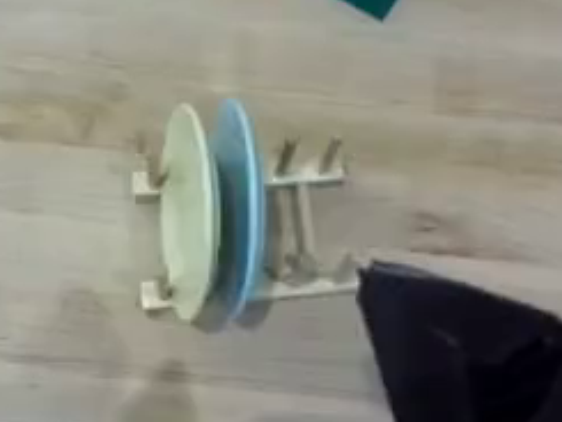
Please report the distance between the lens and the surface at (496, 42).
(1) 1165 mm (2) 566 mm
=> 2
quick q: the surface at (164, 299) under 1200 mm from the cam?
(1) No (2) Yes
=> 2
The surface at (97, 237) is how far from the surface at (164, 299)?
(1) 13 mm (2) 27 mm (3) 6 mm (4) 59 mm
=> 4
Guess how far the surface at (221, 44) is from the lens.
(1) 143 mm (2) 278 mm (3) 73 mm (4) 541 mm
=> 4
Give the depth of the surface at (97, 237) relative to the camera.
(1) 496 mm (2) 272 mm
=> 1
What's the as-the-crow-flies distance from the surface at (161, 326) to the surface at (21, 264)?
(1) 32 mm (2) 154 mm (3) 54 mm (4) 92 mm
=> 4
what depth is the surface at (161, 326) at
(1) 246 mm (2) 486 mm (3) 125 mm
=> 2
